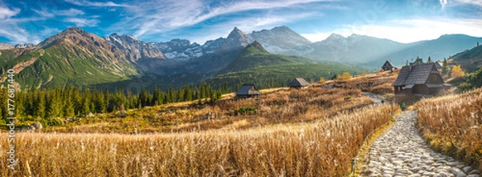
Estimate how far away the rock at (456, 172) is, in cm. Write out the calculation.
Endpoints: (451, 167), (462, 176)
True span ≈ 35.0 cm
Span in pixels = sqrt((462 - 451)^2 + (176 - 167)^2) = 14 px
Focal length ≈ 230 px
Depth = focal length * true span / span in pixels = 230 * 35.0 / 14 = 575.0 cm
